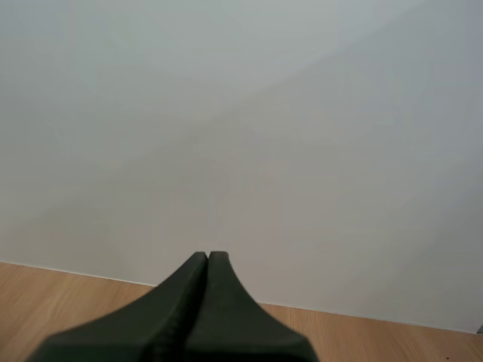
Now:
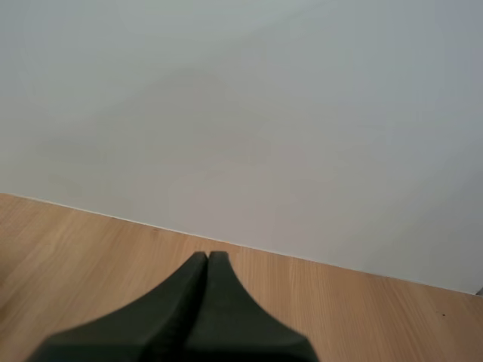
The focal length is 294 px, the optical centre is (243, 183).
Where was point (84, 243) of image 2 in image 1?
[81, 308]
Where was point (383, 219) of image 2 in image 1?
[371, 262]
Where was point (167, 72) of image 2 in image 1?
[160, 141]
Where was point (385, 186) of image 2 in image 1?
[368, 231]
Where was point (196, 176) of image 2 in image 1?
[190, 233]
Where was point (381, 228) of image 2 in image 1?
[371, 271]
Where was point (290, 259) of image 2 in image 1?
[287, 309]
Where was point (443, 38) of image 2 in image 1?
[397, 101]
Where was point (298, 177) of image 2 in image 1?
[286, 228]
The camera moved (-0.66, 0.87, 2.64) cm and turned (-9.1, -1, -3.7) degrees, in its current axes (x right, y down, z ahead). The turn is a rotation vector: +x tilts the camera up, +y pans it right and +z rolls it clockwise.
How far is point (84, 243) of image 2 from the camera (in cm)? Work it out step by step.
Same point in image 1: (81, 308)
Lens distortion: small
With the camera's turn undone = (81, 308) rotated by (9.1, 1, 3.7) degrees = (90, 245)
Disparity in x = 90 − 84 = 6 px, too small to triangulate
Depth by eye ≈ 40.2 cm
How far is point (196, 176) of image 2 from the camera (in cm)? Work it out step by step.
Same point in image 1: (190, 233)
Lens distortion: small
With the camera's turn undone = (190, 233) rotated by (9.1, 1, 3.7) degrees = (194, 182)
Disparity in y = 182 − 176 = 6 px, too small to triangulate
Depth by eye ≈ 39.4 cm
